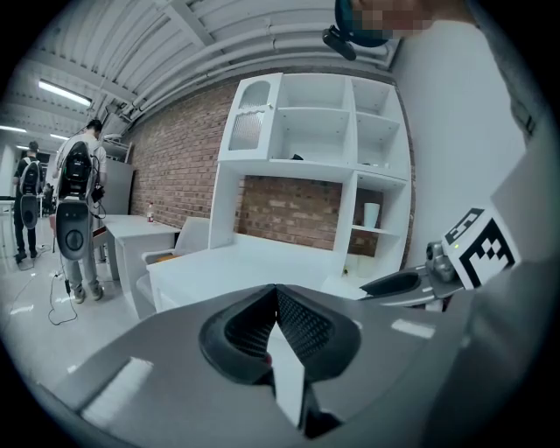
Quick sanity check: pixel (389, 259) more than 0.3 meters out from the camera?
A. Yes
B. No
A.
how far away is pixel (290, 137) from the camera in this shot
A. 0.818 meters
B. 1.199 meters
A.
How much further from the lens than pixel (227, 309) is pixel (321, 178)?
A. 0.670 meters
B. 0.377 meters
A.
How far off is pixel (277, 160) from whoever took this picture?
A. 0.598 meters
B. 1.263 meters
A.
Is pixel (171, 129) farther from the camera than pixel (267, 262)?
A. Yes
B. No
A.
